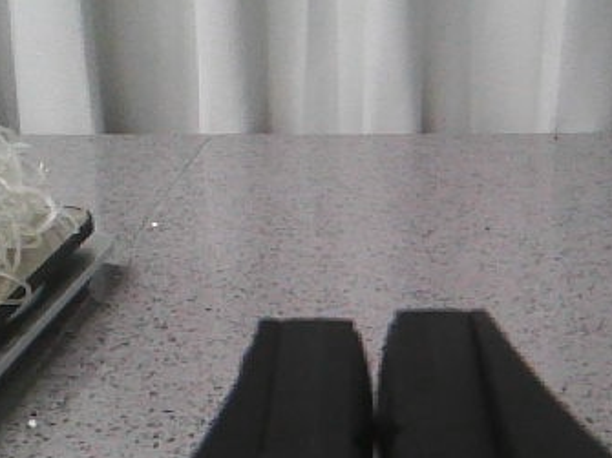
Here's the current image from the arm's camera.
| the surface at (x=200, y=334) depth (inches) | 16.2 |
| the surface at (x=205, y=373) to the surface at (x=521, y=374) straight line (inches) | 11.8 |
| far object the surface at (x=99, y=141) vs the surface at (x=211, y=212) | surface at (x=99, y=141) |
